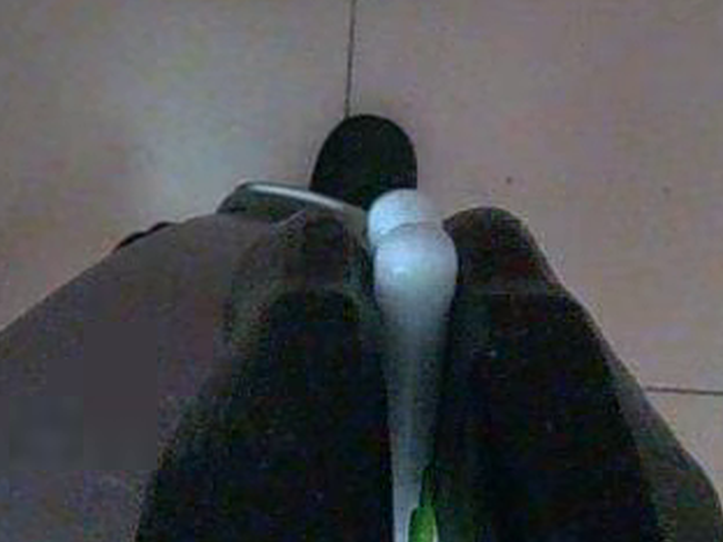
Now determine: the spot at pixel 712,195 or the toothbrush at 409,274, which is farther from the camera? Answer: The spot at pixel 712,195
Now determine: the spot at pixel 497,216 or the spot at pixel 687,19, which is farther from the camera? Answer: The spot at pixel 687,19
Now determine: the spot at pixel 346,355 or the spot at pixel 524,98, which is farther from the camera? Answer: The spot at pixel 524,98
